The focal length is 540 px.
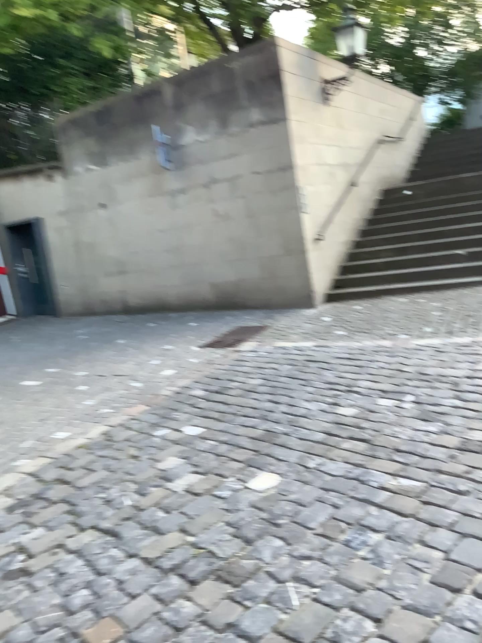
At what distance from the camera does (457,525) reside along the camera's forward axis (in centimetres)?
210

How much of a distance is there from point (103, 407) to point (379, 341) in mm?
2535

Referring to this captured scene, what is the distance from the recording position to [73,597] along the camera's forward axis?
205cm

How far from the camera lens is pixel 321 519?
2.28m

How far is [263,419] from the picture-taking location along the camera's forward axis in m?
3.58

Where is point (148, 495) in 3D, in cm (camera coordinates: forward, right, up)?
(276, -47, -93)

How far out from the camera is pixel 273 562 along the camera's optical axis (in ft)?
6.71

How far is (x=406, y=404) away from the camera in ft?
11.1

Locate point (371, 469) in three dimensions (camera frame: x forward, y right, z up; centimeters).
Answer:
(262, 65, -76)

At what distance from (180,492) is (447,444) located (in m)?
1.38

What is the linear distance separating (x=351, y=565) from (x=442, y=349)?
9.34 ft

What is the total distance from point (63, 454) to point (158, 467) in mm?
825

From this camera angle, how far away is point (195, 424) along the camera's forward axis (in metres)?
3.69

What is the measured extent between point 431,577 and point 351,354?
295cm

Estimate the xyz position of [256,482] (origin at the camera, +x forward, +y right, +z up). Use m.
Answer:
(2.71, 0.08, -0.85)

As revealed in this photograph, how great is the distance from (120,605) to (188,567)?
28 centimetres

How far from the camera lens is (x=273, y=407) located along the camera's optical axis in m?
3.77

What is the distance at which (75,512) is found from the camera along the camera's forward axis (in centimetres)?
272
